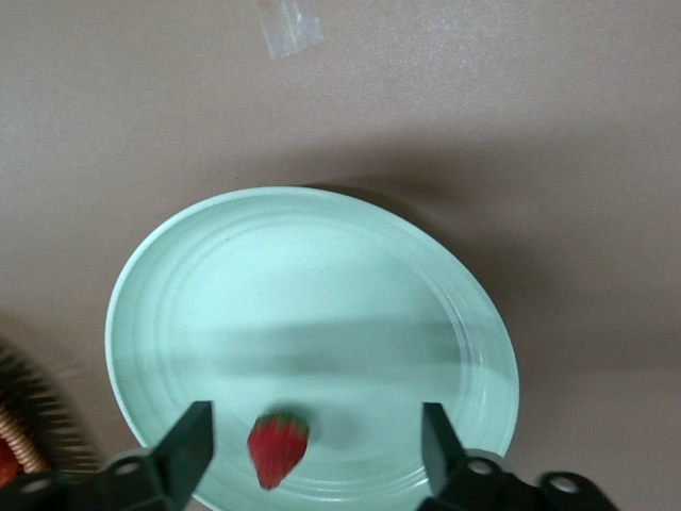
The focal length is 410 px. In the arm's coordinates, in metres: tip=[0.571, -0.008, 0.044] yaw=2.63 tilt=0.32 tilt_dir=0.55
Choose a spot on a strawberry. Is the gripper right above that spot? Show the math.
Strawberry: pixel (278, 448)
Spot straight below the gripper: (337, 351)
Gap right in the picture ~ -0.029 m
Gap up in the picture ~ -0.049 m
Picture right, in the arm's axes = (cos(yaw), sin(yaw)) = (cos(2.63), sin(2.63)) = (-0.872, 0.490)
Picture up, in the arm's axes = (-sin(yaw), cos(yaw)) = (-0.490, -0.872)
Move = gap right * picture right + gap up * picture up = -0.029 * (-0.872, 0.490) + (-0.049) * (-0.490, -0.872) = (0.049, 0.029) m
Target = tip + move = (0.571, -0.008) + (0.049, 0.029) = (0.620, 0.021) m
Length of the move = sqrt(0.049**2 + 0.029**2) = 0.057 m
Lined up (within 0.02 m)? 0.057 >= 0.02, so no
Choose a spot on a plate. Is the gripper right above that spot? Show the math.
Plate: pixel (319, 276)
Spot straight below the gripper: (337, 351)
Gap right in the picture ~ -0.008 m
Gap up in the picture ~ 0.040 m
Picture right, in the arm's axes = (cos(yaw), sin(yaw)) = (cos(2.63), sin(2.63)) = (-0.872, 0.490)
Picture up, in the arm's axes = (-sin(yaw), cos(yaw)) = (-0.490, -0.872)
Move = gap right * picture right + gap up * picture up = -0.008 * (-0.872, 0.490) + 0.040 * (-0.490, -0.872) = (-0.013, -0.039) m
Target = tip + move = (0.571, -0.008) + (-0.013, -0.039) = (0.558, -0.047) m
Length of the move = sqrt((-0.013)**2 + (-0.039)**2) = 0.041 m
Lined up (within 0.02 m)? 0.041 >= 0.02, so no
